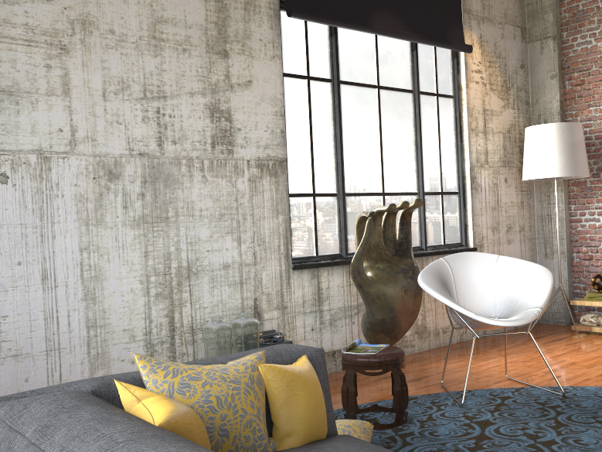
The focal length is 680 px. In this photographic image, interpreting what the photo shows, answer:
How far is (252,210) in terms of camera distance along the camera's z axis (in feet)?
18.1

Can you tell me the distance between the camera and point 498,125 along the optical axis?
772 cm

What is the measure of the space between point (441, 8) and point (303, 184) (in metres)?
2.61

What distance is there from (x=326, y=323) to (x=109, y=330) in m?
1.99

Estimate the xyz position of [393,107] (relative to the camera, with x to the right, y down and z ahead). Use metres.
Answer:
(0.92, -1.17, 6.77)

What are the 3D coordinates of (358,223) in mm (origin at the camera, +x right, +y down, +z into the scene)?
(481, -23, 5746)

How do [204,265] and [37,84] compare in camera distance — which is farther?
[204,265]

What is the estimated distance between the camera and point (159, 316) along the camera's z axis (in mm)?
4968

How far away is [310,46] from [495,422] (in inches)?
139

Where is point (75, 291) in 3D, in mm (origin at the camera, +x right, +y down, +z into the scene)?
(-1500, 434, 4581)

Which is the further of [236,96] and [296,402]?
[236,96]

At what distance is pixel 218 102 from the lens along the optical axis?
210 inches

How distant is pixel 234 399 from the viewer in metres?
2.19

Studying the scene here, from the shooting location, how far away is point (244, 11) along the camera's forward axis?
18.1ft

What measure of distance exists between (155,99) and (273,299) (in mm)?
1838

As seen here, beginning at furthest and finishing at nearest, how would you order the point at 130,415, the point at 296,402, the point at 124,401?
the point at 296,402
the point at 124,401
the point at 130,415

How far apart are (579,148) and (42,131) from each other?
5271mm

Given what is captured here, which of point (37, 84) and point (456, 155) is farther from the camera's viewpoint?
point (456, 155)

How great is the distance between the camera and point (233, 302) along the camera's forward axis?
17.6 ft

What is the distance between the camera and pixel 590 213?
7728 mm

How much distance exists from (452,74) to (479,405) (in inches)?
154

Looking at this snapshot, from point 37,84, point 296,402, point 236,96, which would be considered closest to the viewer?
point 296,402

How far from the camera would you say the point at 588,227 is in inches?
305
